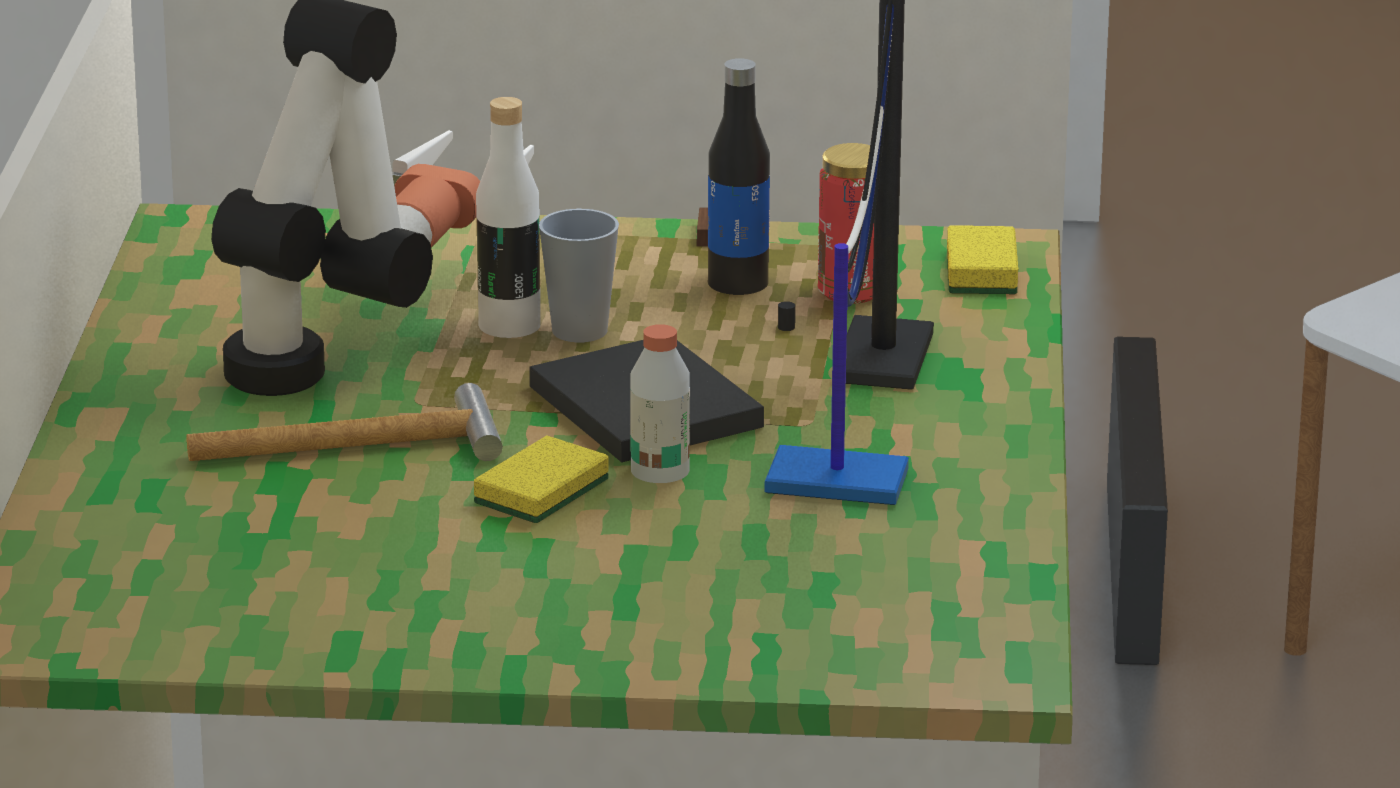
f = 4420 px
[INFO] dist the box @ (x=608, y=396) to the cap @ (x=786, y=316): 0.8 ft
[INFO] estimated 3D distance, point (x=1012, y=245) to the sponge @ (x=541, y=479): 2.2 ft
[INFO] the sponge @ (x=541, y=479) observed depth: 12.9 ft
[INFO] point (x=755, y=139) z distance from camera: 14.0 ft
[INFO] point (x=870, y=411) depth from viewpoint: 13.5 ft
